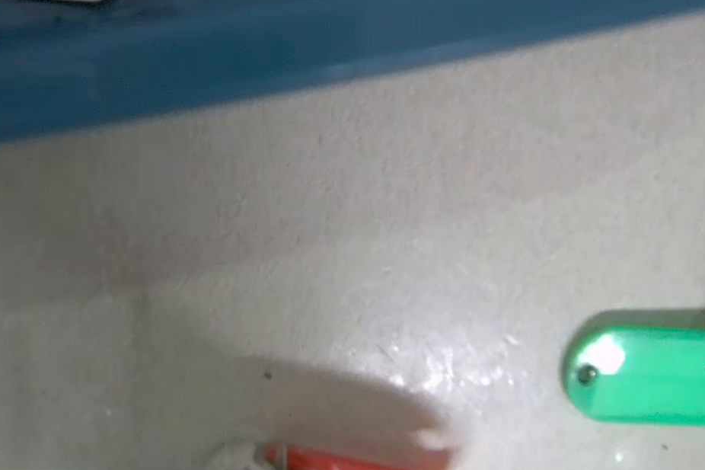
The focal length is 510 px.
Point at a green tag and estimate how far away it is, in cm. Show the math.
Pixel: (669, 376)
Edge pixels: (670, 423), (677, 328)
Span in the image = √((677 - 670)² + (423 - 328)²) = 95 px
Real span ≈ 2.1 cm
Distance = focal length · real span / span in the image = 510 · 2.1 / 95 = 11.3 cm
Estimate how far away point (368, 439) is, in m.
0.112
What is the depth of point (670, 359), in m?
0.111
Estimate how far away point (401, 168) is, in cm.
10.2
